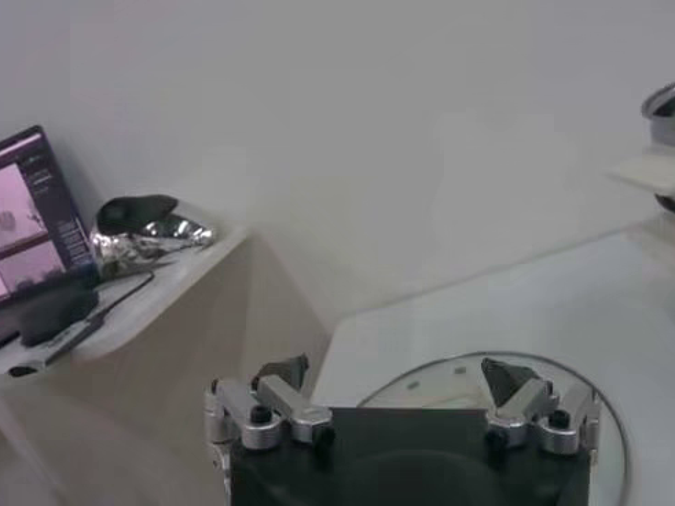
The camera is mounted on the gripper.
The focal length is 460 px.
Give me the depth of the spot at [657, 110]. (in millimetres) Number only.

364

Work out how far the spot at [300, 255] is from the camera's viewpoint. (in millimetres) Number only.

750

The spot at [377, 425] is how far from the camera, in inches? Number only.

6.3

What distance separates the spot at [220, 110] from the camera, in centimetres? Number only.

69.9

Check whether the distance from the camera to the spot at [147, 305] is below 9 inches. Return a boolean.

False

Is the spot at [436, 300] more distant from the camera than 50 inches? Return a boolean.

False

